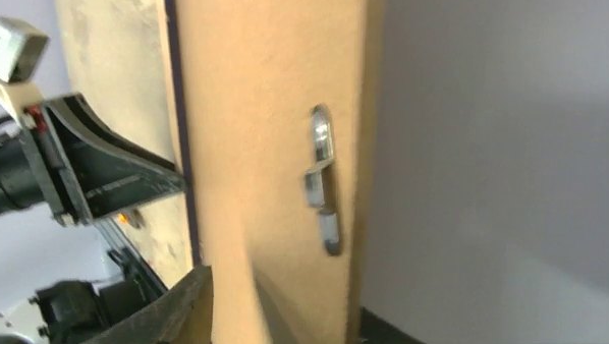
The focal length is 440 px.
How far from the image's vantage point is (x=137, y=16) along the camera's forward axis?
408 mm

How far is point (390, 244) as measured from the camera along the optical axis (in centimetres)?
21.7

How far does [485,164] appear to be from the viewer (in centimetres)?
17.0

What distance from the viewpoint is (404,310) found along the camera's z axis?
0.219 m

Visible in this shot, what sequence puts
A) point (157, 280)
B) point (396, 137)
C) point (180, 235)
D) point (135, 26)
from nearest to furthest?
point (396, 137) < point (135, 26) < point (180, 235) < point (157, 280)

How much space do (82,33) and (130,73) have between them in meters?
0.186

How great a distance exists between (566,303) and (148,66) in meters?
0.381

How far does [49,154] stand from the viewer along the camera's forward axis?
310 millimetres

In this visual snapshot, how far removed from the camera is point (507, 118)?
0.160 m

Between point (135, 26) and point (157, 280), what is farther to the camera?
point (157, 280)

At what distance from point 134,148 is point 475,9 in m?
0.277

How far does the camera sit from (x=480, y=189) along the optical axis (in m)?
0.174

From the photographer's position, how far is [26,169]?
12.32 inches

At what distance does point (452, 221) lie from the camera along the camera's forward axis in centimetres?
18.6

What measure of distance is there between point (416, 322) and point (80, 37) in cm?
58.4

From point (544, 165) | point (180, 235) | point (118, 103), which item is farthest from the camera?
point (118, 103)

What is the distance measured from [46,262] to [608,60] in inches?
36.09

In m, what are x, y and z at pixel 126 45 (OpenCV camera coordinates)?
(-0.185, -0.132, 0.450)

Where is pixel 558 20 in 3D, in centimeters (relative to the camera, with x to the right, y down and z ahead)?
(7.6, -4.5, 14.2)

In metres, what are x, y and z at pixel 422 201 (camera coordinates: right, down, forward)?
(0.050, 0.013, 0.197)

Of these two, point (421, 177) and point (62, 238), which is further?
point (62, 238)

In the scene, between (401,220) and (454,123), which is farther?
(401,220)

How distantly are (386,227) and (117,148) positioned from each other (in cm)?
22.3
